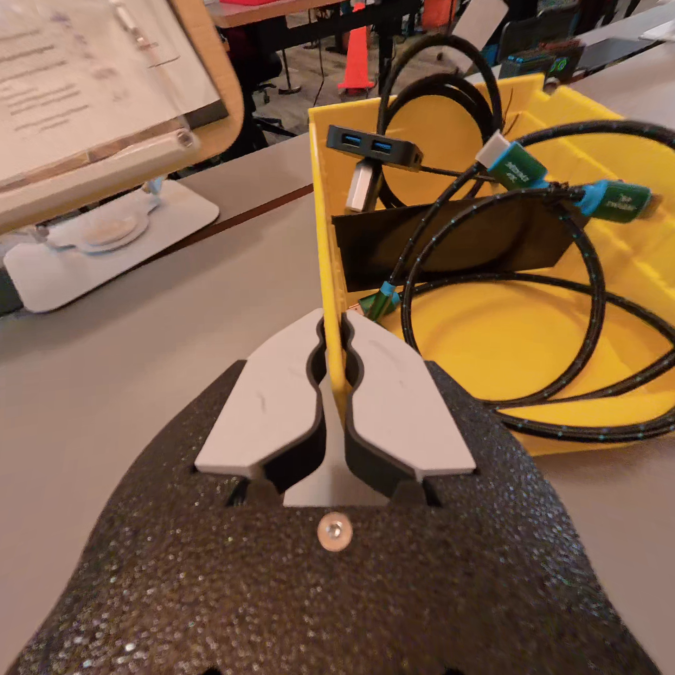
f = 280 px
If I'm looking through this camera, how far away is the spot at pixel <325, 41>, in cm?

406.4 cm

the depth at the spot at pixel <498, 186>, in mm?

287 mm

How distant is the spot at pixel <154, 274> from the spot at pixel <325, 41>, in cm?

562.3 cm

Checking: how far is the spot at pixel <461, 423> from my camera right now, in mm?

73 mm

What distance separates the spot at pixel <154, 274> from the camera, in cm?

30.5 cm

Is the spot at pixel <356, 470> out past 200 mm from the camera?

No

